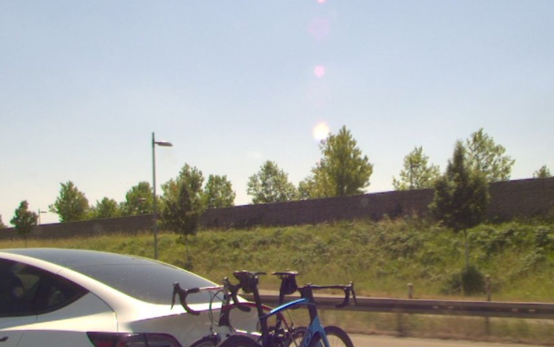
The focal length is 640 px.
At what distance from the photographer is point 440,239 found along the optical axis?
32161mm

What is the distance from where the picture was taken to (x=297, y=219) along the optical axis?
138ft

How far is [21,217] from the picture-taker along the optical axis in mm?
56483

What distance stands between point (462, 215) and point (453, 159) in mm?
2660

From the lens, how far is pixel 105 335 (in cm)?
383

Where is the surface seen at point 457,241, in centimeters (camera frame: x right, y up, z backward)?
(895, -322, -3119)

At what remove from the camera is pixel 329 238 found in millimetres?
37034

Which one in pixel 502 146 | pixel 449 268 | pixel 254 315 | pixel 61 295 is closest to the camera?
pixel 254 315

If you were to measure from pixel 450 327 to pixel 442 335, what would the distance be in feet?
1.09

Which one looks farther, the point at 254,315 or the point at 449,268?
the point at 449,268

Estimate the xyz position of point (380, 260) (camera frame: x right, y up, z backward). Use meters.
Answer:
(5.38, -4.31, -32.76)

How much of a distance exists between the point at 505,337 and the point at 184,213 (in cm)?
3097

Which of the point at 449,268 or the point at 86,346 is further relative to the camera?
the point at 449,268

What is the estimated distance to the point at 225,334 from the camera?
362 cm

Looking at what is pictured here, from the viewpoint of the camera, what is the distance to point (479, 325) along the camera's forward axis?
41.8 ft

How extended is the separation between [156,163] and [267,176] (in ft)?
175

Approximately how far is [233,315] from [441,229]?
30607mm

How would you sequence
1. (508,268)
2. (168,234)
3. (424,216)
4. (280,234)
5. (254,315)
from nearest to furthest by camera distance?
(254,315)
(508,268)
(424,216)
(280,234)
(168,234)

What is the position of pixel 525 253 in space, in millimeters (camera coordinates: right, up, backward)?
(11258, -3440, -28233)

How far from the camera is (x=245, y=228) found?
45.6 metres

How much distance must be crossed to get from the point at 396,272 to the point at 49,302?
2834 centimetres

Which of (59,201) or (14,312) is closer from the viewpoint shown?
(14,312)

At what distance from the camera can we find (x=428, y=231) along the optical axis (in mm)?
33471
